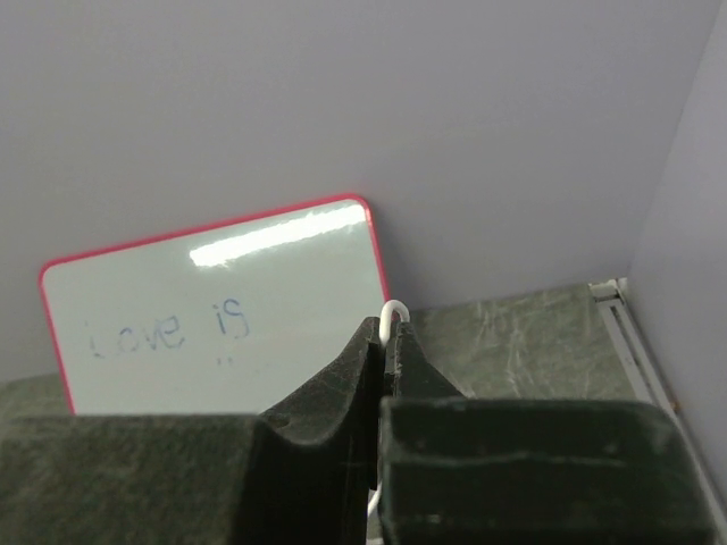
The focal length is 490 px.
Checking: how far is pixel x=629, y=183 from my camera right now? In m, please. Use a full sentence.
Pixel x=629, y=183 has a depth from the camera of 0.562 meters.

Could you work out the distance between pixel x=39, y=91 and pixel x=155, y=64? In m, please. Use a full sentence.
The real-world distance between pixel x=39, y=91 and pixel x=155, y=64 is approximately 0.109 meters.

So how far away from us is pixel x=39, y=91 in this picture? In m, please. Use a full sentence.
In camera coordinates, pixel x=39, y=91 has a depth of 0.461 meters.

distance camera pixel x=46, y=411
In m, please. Use a full sentence.
The scene depth at pixel x=46, y=411 is 0.759 meters.

Hey, which is nearer the camera, pixel x=155, y=64 or pixel x=715, y=474? Use a full sentence.
When pixel x=155, y=64 and pixel x=715, y=474 are compared by distance to the camera, the closer is pixel x=155, y=64.

How long would a straight line from pixel x=15, y=151 to pixel x=240, y=214 be? In m, please. Use a full sentence.
A straight line from pixel x=15, y=151 to pixel x=240, y=214 would be 0.218 meters long.

how far between pixel x=715, y=474 and pixel x=629, y=183
In m, please. Use a full sentence.
The straight-line distance between pixel x=715, y=474 and pixel x=629, y=183 is 0.355 meters.

1 meter: is pixel x=240, y=214 farther than that from the camera? Write 1 for yes and 0 for no.
0

